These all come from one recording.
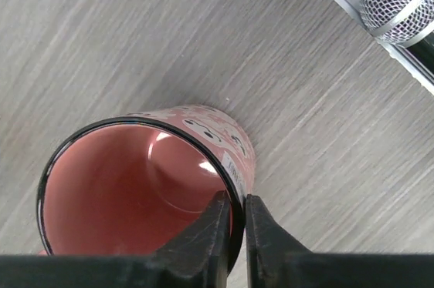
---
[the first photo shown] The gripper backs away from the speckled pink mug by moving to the right.
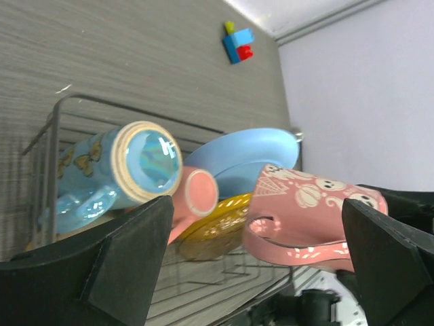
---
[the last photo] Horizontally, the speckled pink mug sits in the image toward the right.
